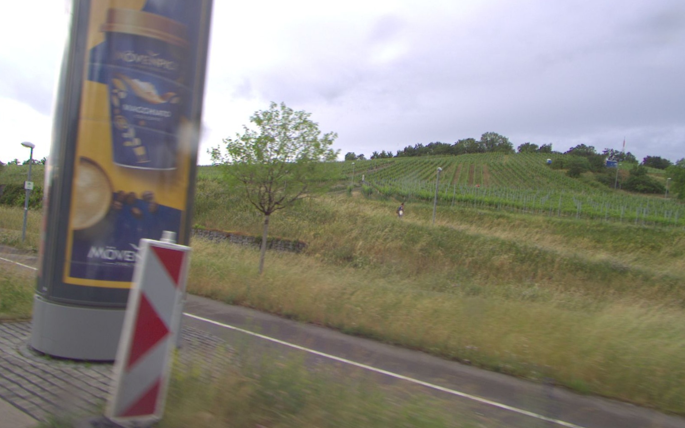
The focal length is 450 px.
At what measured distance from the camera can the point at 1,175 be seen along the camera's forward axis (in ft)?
162

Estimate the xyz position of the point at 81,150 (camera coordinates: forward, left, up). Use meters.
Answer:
(4.05, 2.38, 0.55)

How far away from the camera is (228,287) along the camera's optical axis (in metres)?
11.4

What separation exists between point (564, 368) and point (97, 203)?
25.2 ft

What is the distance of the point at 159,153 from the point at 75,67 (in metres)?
1.02

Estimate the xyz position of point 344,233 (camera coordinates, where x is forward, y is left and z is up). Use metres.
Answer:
(25.22, -0.08, -1.05)

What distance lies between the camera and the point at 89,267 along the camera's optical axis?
4.01 m

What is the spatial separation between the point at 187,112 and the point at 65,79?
3.53ft

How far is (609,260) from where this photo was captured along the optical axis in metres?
22.7

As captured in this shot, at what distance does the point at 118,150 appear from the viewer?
410 centimetres

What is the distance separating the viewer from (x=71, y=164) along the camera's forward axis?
159 inches

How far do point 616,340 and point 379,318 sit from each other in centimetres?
457

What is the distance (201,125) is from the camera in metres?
4.78

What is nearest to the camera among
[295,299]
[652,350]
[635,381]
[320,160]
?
[635,381]

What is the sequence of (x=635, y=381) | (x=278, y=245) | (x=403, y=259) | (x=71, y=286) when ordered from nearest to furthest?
(x=71, y=286), (x=635, y=381), (x=403, y=259), (x=278, y=245)

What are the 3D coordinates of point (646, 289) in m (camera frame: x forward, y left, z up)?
(19.86, -13.26, -3.19)

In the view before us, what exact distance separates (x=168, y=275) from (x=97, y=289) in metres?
1.78

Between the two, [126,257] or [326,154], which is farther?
[326,154]

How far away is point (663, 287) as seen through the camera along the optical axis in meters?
20.0

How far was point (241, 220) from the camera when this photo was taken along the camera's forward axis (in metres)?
29.0

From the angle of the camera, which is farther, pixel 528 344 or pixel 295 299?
pixel 295 299

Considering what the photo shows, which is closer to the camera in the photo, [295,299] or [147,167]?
[147,167]

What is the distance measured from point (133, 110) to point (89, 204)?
3.01ft
